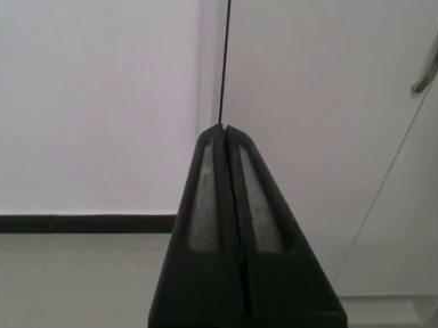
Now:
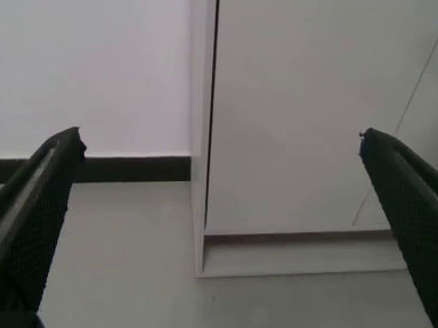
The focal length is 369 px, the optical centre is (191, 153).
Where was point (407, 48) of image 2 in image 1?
[358, 189]
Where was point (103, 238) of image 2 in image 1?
[119, 286]
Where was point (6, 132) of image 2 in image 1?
[38, 195]
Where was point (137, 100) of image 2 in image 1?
[149, 174]
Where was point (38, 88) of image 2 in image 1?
[67, 164]
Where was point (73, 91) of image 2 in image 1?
[96, 167]
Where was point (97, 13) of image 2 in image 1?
[119, 112]
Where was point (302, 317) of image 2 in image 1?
out of view
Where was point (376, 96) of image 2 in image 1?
[336, 216]
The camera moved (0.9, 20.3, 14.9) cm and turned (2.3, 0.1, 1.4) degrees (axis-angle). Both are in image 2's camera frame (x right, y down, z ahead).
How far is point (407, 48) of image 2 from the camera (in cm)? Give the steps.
Match in image 1: (358, 189)
Lens distortion: small
With the camera's turn undone = (358, 189) rotated by (-2.3, -0.1, -1.4) degrees = (359, 200)
Shift in y = 200 - 48 = 152 px
Pixels from centre = 200 - 153 = 47 px
Depth = (focal length × move down - pixels from centre × move ahead) / shift = (369 × 20.3 - 47 × 14.9) / 152 = (7490.7 - 700.3) / 152 = 6790.4 / 152 = 44.7 cm
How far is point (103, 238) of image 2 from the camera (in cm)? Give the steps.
Match in image 1: (119, 286)
Lens distortion: small
With the camera's turn undone = (119, 286) rotated by (-2.3, -0.1, -1.4) degrees = (121, 305)
Shift in y = 305 - 238 = 67 px
Pixels from centre = 305 - 153 = 152 px
Depth = (focal length × move down - pixels from centre × move ahead) / shift = (369 × 20.3 - 152 × 14.9) / 67 = (7490.7 - 2264.8) / 67 = 5225.9 / 67 = 78.0 cm
